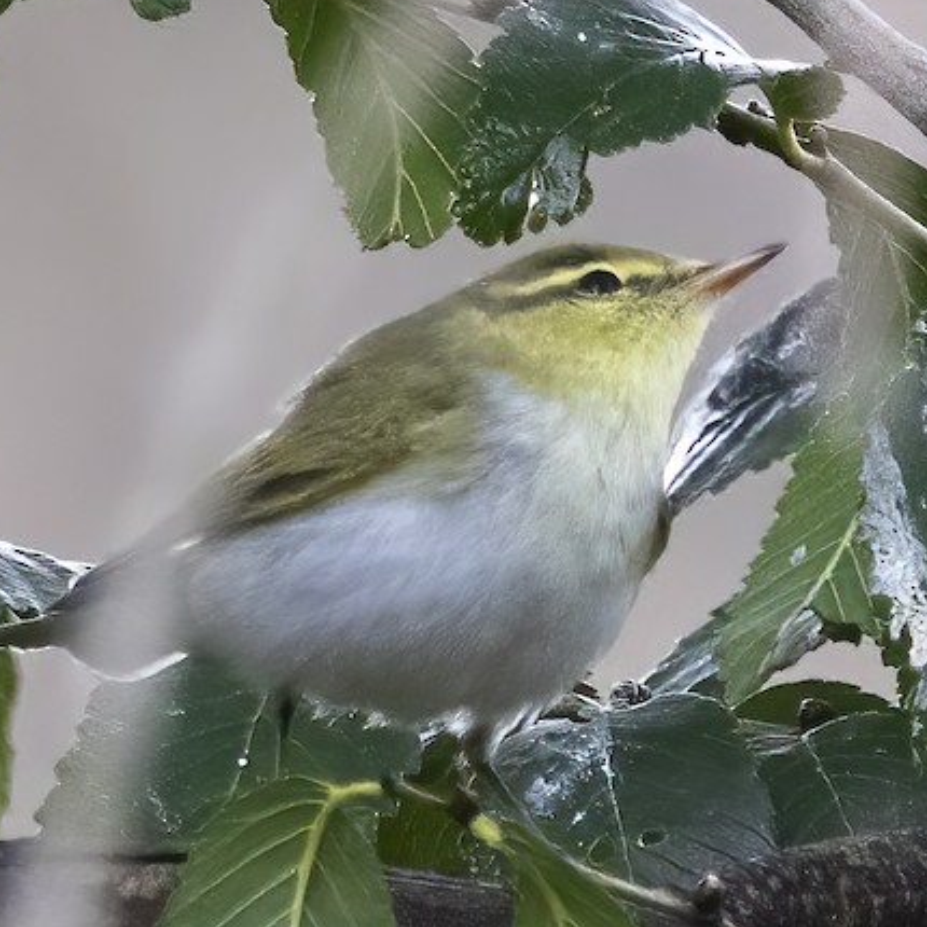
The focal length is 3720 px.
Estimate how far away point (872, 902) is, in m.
0.487
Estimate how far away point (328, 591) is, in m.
0.575
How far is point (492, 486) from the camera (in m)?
0.589
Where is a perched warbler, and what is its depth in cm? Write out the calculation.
Pixel: (430, 507)
Opposite edges: (104, 669), (772, 251)
Size in the image = √((772 - 104)² + (669 - 251)²) = 788 px
Actual size ≈ 12.5 cm
Depth = focal length · actual size / size in the image = 3720 · 12.5 / 788 = 59.0 cm
